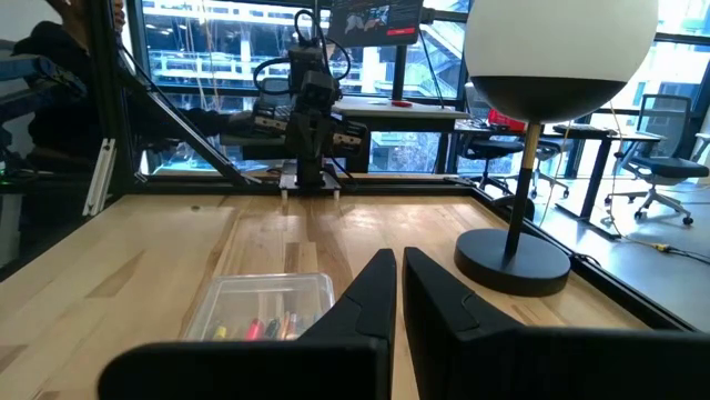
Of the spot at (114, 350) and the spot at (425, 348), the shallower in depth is the spot at (425, 348).
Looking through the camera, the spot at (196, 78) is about 314.5 cm away.
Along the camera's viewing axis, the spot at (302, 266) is 48.2 cm out.
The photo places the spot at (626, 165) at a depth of 314.9 cm.
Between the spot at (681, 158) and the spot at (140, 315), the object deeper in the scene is the spot at (681, 158).
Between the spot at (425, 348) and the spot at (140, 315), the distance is 38.7 cm.
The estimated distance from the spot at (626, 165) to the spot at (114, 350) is 383.3 cm.
